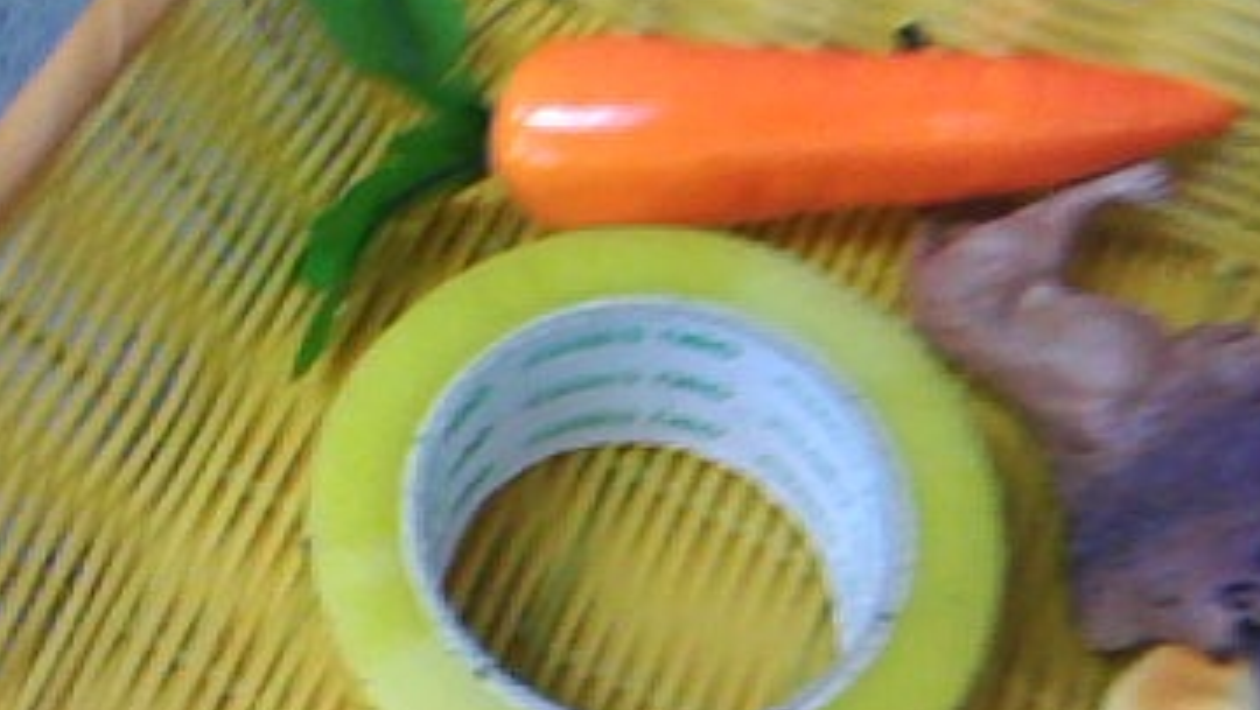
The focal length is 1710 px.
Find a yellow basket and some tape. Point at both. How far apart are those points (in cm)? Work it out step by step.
Yellow basket: at (5, 557), depth ≈ 30.0 cm
Tape: at (712, 348), depth ≈ 30.2 cm
Difference across the image ≈ 12.9 cm
Depth difference = 30.2 − 30.0 = 0.2 cm
Straight-line distance = √(difference across the image² + depth difference²) = √(12.9² + 0.2²) = 12.9 cm
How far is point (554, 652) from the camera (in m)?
0.32
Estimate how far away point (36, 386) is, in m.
0.30
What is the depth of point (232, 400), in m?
0.34
